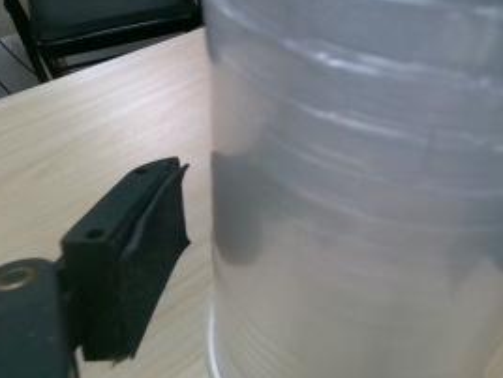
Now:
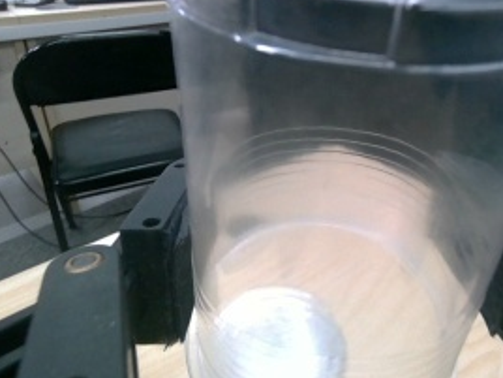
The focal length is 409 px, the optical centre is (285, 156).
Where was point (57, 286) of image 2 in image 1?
on the gripper
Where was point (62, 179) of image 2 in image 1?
[45, 40]
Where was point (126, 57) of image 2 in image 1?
out of view
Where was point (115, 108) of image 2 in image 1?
out of view
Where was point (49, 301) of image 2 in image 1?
on the gripper
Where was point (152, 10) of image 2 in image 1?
out of view
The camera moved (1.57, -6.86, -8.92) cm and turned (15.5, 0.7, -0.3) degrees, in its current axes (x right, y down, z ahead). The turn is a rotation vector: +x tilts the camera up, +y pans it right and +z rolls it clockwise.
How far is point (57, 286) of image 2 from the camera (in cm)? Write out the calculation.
In image 1: it moves with the camera, so can't triangulate
Estimated depth ~ 6.2 cm
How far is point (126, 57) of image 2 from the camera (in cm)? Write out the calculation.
In image 1: out of view, so can't triangulate
Estimated depth ~ 92.2 cm
